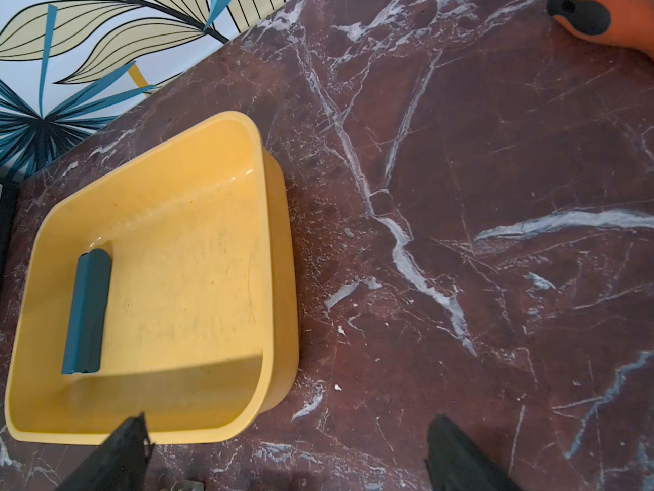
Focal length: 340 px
Q1. lateral delta fingertips to the yellow tray at (x=185, y=215)
A1. left 11.9 cm

Q2. Going 10 cm along the direction the fingers point: short of the yellow tray at (x=185, y=215) still?
A2. yes

